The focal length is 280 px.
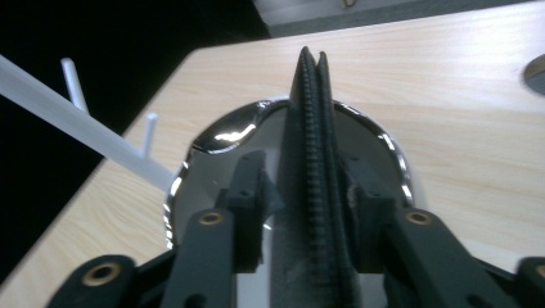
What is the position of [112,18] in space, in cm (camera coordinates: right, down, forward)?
(-46.5, -39.5, 80.8)

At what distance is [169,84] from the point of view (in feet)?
1.768

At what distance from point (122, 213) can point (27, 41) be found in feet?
1.889

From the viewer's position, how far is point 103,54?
30.96 inches

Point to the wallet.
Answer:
(314,159)

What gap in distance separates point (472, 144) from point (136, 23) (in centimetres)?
96.7

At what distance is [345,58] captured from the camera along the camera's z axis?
12.61 inches

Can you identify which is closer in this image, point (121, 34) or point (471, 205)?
point (471, 205)

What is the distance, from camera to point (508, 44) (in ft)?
0.750

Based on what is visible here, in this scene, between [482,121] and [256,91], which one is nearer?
[482,121]

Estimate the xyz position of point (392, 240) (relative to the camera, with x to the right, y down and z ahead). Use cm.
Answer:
(2.9, 2.1, 6.7)

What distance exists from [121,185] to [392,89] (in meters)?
0.383

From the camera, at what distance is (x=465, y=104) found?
217 mm

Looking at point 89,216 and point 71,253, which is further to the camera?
point 89,216

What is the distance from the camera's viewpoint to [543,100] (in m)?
0.192

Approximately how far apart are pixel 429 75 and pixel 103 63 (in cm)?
83.9

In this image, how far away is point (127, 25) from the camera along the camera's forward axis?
0.847 meters

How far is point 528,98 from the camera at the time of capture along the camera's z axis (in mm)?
197
